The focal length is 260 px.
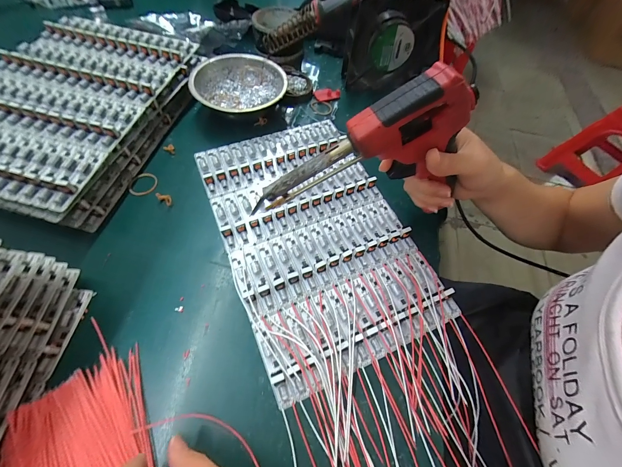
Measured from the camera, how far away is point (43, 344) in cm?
21.7

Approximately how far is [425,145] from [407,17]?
10.33 inches

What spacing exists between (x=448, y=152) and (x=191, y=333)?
0.910ft

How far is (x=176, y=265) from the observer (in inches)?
10.59

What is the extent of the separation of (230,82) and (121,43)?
14.6cm

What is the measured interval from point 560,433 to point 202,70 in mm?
547

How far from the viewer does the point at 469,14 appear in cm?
52.5

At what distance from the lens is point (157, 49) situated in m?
0.359

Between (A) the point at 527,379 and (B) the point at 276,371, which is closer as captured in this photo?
(B) the point at 276,371

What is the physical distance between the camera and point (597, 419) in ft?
0.600

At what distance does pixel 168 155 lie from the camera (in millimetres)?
338

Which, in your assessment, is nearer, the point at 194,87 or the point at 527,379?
the point at 527,379

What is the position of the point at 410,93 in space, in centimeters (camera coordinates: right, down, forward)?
(7.0, -9.8, 18.6)

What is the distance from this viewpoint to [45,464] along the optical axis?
0.186 m

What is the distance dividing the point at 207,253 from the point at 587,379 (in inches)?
13.29

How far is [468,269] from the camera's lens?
1.031m

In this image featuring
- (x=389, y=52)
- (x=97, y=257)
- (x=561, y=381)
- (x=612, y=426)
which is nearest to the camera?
(x=612, y=426)

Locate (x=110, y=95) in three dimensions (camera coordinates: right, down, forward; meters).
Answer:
(-0.242, -0.166, 0.319)

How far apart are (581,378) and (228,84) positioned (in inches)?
20.15

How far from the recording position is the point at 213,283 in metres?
0.264

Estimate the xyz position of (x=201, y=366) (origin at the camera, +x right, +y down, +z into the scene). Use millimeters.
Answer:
(-95, 115, 230)

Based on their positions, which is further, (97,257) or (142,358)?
(97,257)

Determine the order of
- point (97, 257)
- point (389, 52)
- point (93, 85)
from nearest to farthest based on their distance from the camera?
point (97, 257) < point (93, 85) < point (389, 52)
